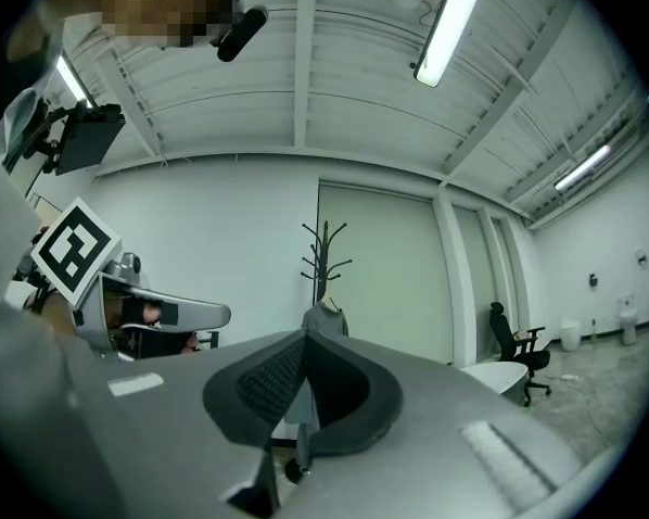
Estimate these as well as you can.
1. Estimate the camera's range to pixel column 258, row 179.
1.55 metres.
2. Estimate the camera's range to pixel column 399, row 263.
1.66 metres.
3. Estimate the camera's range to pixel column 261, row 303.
1.22 metres.
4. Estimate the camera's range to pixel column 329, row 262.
1.55 metres.
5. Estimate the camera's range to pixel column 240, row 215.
1.41 metres.
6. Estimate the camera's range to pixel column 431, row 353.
1.41 metres.
